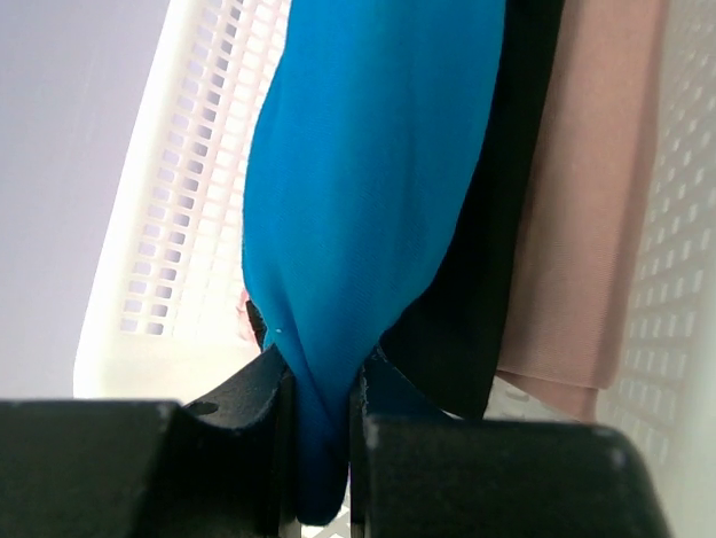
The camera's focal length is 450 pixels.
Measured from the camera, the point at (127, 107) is 32.8 centimetres away.
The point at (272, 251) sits 10.0 centimetres from the camera.
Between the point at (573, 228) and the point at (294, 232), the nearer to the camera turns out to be the point at (294, 232).
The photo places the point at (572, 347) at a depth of 17.0 centimetres.
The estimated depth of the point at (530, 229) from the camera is 18.0 centimetres.
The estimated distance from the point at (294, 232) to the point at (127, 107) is 30.1 centimetres.
